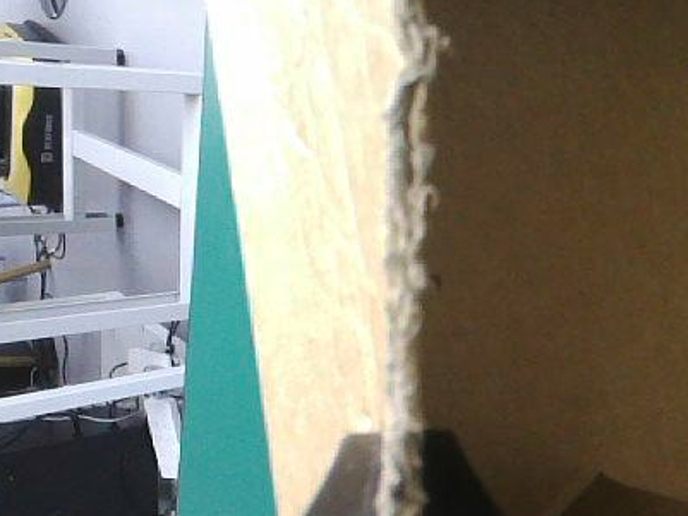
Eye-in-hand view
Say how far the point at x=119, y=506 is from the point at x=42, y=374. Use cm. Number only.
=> 123.8
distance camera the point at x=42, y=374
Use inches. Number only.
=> 134.6
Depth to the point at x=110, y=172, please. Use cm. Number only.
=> 275.9
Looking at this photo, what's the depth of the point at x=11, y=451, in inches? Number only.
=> 85.4
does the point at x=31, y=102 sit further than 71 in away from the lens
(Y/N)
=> Y
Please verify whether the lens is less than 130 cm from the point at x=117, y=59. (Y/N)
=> N
